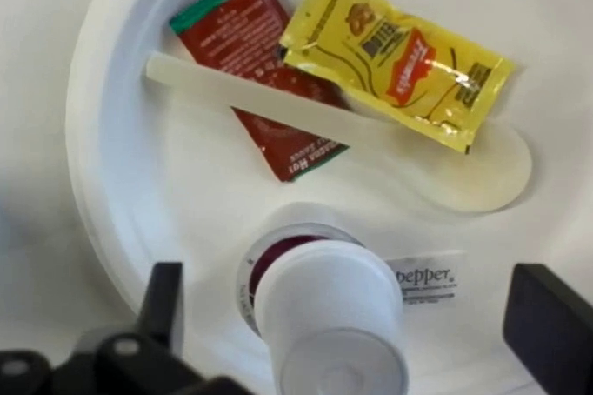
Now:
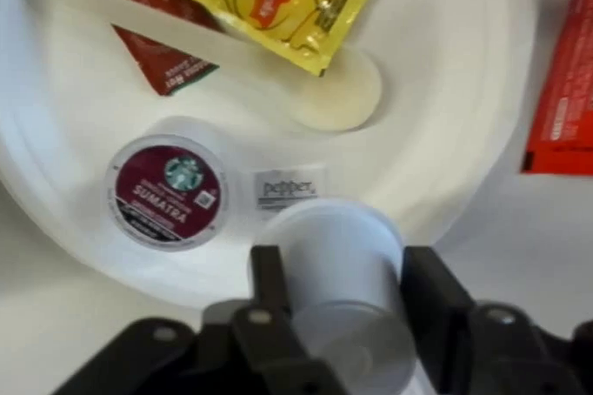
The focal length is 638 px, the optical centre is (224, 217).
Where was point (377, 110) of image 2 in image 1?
[527, 188]
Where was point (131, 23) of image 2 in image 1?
[255, 106]
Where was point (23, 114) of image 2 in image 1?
[136, 207]
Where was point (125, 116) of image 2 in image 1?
[242, 204]
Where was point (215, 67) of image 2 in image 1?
[344, 148]
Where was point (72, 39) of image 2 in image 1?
[190, 127]
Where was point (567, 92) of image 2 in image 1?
out of view
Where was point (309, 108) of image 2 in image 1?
[448, 188]
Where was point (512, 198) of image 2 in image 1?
out of view
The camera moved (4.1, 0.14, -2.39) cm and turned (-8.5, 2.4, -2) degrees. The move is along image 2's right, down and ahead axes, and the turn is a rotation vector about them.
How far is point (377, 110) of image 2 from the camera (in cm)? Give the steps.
Match in image 1: (527, 188)
Lens distortion: small
With the camera's turn undone = (527, 188) rotated by (8.5, -2.4, 2) degrees = (502, 103)
Shift in x = 502 - 377 = 125 px
Pixels from centre = 502 - 224 = 278 px
Depth = (focal length · move right - pixels from centre · move ahead) / shift = (638 · 4.1 - 278 · (-2.39)) / 125 = (2615.8 - (-664.42)) / 125 = 3280.22 / 125 = 26.2 cm
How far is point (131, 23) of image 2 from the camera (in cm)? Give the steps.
Match in image 1: (255, 106)
Lens distortion: small
With the camera's turn undone = (255, 106) rotated by (8.5, -2.4, 2) degrees = (235, 6)
Shift in x = 235 - 131 = 104 px
Pixels from centre = 235 - 224 = 11 px
Depth = (focal length · move right - pixels from centre · move ahead) / shift = (638 · 4.1 - 11 · (-2.39)) / 104 = (2615.8 - (-26.29)) / 104 = 2642.09 / 104 = 25.4 cm
